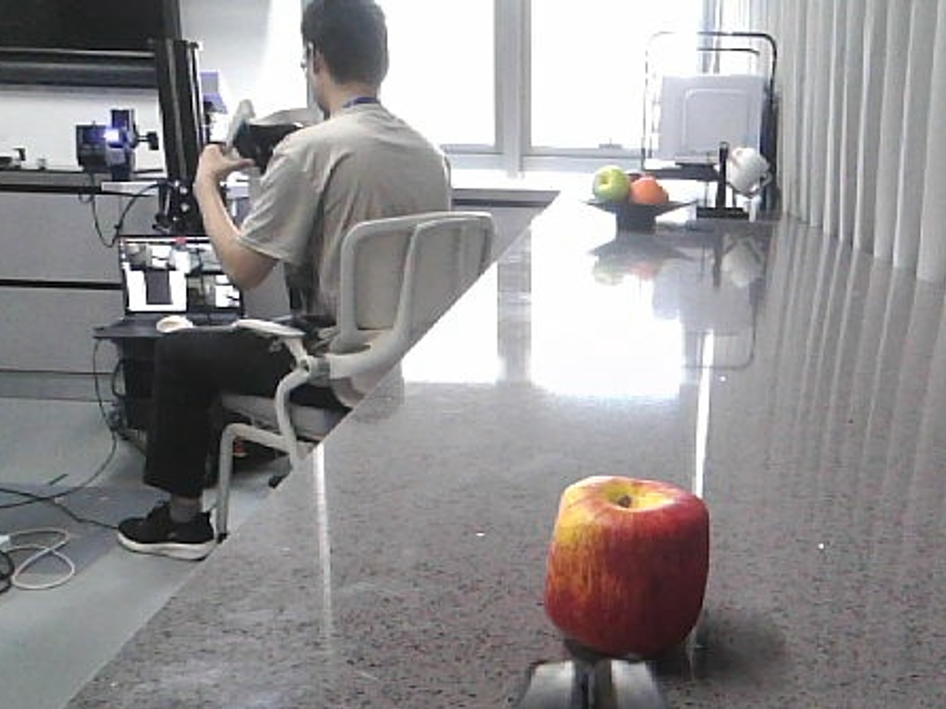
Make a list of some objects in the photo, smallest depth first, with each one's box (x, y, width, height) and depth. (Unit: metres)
- red apple: [544, 476, 165, 182]; 0.392 m
- white chair: [214, 212, 279, 328]; 2.256 m

